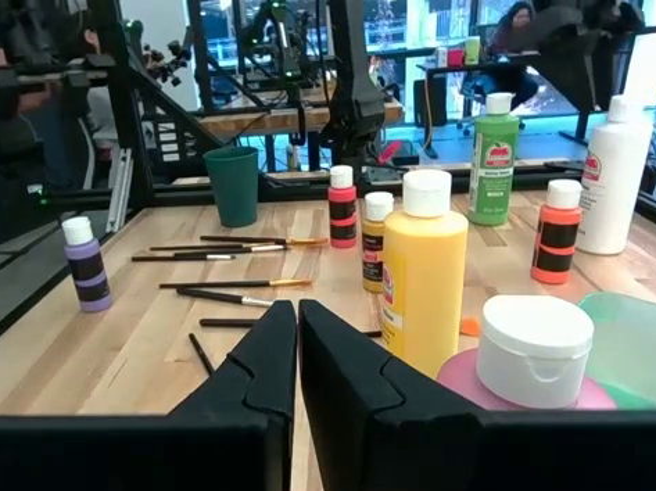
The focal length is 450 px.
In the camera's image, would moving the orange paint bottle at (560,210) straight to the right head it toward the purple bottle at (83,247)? no
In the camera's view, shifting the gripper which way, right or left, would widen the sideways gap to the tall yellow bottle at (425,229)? left
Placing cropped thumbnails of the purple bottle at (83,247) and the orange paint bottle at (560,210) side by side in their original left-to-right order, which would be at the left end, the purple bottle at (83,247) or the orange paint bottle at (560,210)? the purple bottle
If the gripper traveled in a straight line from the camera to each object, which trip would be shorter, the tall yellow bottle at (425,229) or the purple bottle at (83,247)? the tall yellow bottle
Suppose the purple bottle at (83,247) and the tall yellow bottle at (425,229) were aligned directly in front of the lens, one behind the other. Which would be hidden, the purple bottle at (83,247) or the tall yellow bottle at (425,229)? the purple bottle
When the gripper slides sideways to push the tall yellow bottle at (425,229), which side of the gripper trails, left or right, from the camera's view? left
